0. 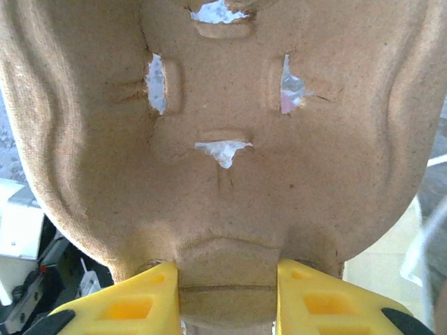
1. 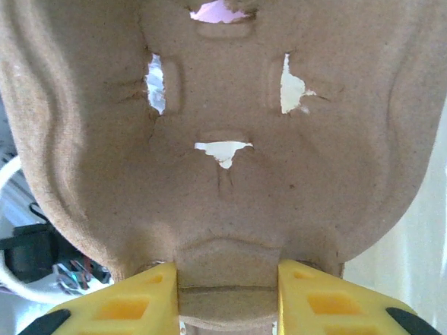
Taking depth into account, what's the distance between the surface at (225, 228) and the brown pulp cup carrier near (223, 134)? ~3.7cm
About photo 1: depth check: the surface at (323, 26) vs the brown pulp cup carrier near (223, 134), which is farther The brown pulp cup carrier near (223, 134)
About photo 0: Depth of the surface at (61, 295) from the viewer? ~22.8cm
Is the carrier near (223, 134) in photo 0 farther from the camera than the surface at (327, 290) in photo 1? Yep
